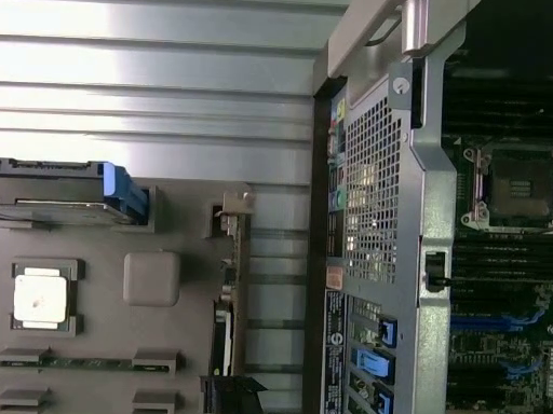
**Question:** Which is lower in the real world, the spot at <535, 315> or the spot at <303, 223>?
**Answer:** The spot at <303, 223>.

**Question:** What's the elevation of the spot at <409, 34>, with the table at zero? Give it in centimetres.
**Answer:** About 15.7 cm.

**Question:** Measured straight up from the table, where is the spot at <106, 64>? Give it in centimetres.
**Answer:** About 0.0 cm.

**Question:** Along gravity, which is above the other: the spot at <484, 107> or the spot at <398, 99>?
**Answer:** The spot at <398, 99>.

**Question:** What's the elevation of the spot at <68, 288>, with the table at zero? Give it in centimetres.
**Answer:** About 1.9 cm.

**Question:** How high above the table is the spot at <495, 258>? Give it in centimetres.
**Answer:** About 1.7 cm.

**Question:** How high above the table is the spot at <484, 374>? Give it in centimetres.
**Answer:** About 1.6 cm.

